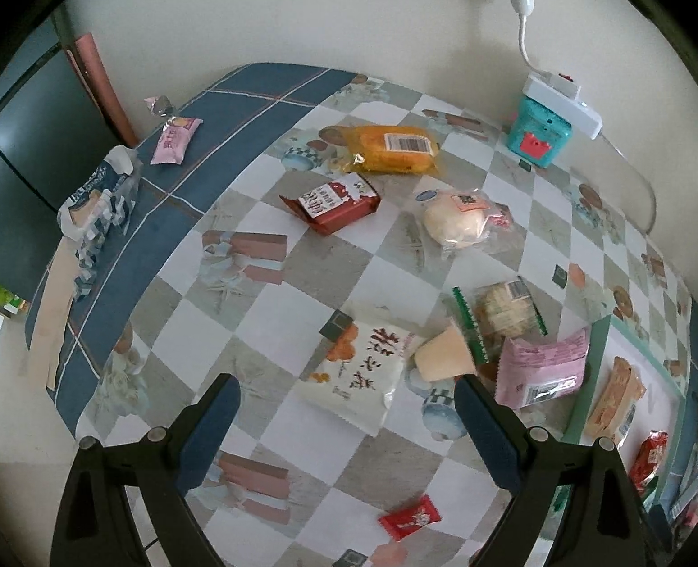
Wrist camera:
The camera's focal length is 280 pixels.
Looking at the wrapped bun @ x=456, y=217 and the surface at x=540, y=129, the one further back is the surface at x=540, y=129.
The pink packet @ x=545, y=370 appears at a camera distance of 166 mm.
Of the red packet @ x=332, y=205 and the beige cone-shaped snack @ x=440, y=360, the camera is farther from the red packet.
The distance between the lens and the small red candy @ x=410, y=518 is 147 mm.
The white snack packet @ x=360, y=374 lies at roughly 189 mm from the camera.
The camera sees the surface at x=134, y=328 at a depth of 215 mm.
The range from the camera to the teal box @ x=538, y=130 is 262 mm.
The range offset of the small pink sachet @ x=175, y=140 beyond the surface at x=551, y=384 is 122 mm.
